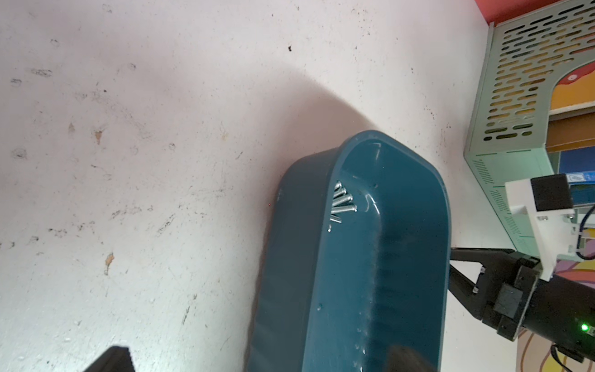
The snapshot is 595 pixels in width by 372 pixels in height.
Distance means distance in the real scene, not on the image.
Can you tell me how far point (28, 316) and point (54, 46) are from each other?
0.122m

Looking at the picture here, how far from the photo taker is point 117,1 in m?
0.156

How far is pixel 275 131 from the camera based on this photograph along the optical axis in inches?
9.15

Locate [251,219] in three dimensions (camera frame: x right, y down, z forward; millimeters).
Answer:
(-34, 22, 215)

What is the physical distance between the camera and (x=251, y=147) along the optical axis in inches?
8.56

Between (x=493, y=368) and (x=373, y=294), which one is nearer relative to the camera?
(x=373, y=294)

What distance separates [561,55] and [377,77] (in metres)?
0.316

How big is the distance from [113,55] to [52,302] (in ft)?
0.403

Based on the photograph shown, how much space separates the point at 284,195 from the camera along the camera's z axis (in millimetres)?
224

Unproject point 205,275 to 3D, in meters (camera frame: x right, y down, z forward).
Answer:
(-0.060, 0.054, 0.188)

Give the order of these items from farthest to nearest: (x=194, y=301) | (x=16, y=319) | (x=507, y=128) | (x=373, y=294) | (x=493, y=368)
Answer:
(x=493, y=368), (x=507, y=128), (x=373, y=294), (x=194, y=301), (x=16, y=319)

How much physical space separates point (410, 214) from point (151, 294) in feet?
0.812

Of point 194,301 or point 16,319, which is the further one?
point 194,301

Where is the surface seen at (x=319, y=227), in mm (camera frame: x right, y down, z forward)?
(12, 23, 184)

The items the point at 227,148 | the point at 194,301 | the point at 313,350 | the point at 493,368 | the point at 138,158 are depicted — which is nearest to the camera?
the point at 138,158

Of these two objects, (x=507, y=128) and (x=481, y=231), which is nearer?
(x=507, y=128)

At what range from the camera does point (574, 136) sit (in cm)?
43.0

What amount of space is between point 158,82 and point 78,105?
1.80 inches

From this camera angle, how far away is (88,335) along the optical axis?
0.141 meters

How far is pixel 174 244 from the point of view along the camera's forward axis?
17.5 cm

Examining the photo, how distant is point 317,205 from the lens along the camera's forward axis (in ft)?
0.630

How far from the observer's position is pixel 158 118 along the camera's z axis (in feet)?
0.557

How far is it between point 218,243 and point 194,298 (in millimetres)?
35
